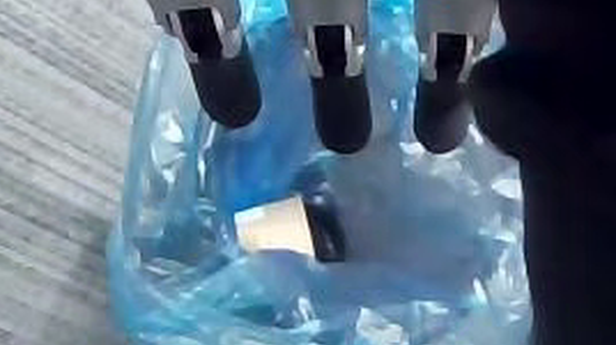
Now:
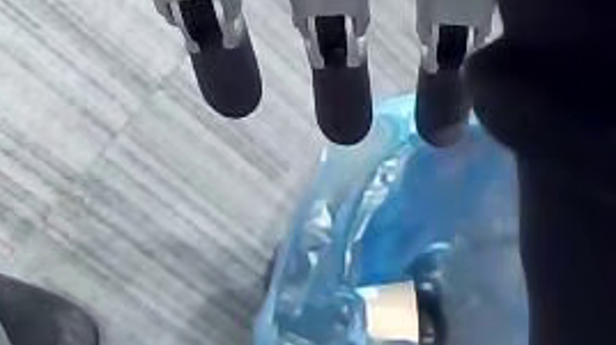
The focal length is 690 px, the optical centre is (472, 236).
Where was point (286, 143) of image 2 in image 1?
[142, 73]
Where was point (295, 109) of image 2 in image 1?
[145, 34]
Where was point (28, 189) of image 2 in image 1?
out of view
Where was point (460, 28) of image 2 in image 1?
on the gripper
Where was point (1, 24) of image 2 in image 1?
out of view
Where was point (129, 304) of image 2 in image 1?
out of view
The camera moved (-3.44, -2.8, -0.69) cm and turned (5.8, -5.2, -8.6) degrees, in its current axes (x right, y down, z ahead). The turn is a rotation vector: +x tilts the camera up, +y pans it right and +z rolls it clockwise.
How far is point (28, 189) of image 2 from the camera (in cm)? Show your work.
In image 1: out of view, so can't triangulate
Depth by eye ≈ 52.0 cm
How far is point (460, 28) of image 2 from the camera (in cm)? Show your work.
In image 1: it moves with the camera, so can't triangulate
Depth by eye ≈ 13.5 cm
